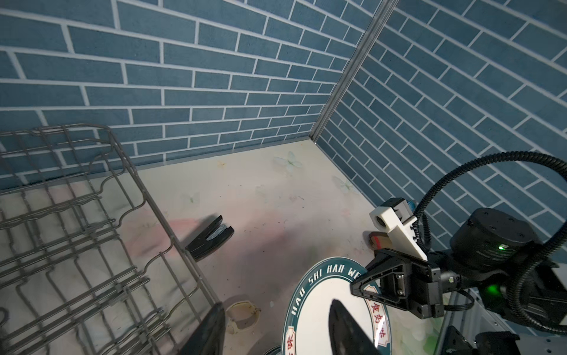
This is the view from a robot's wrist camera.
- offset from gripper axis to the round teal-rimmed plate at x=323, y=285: Right 5.9 centimeters / down 12.6 centimeters.
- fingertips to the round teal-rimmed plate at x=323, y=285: 17.8 centimeters.
